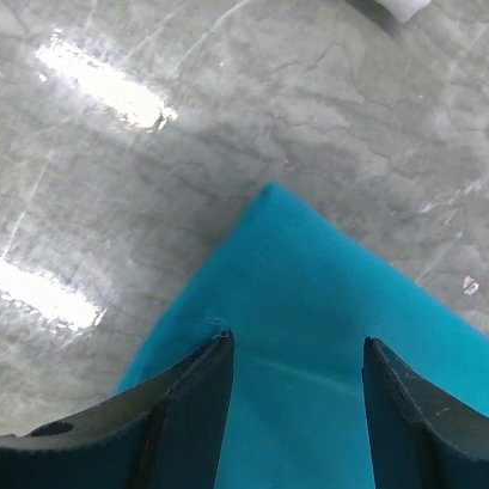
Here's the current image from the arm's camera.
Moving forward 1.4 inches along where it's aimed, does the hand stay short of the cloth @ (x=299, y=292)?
No.
